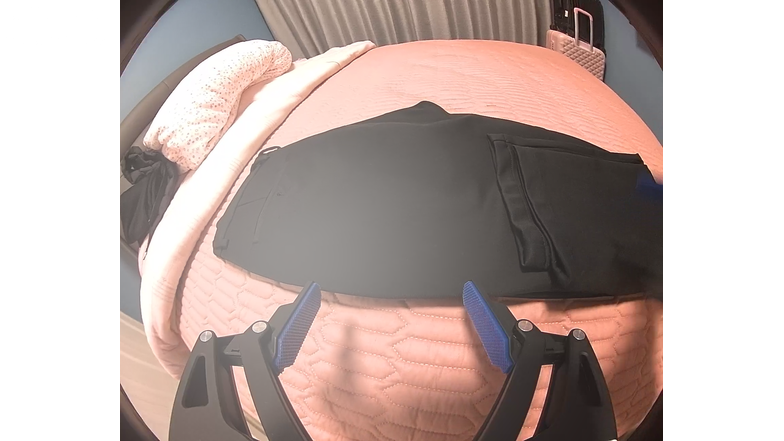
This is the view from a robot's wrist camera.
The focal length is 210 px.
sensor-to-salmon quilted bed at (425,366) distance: 0.12m
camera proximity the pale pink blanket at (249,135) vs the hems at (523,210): The hems
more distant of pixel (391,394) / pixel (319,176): Pixel (319,176)
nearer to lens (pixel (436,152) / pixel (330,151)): Pixel (436,152)
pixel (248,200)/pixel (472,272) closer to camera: Pixel (472,272)
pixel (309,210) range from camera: 0.20m
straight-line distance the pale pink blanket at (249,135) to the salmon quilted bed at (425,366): 0.54m
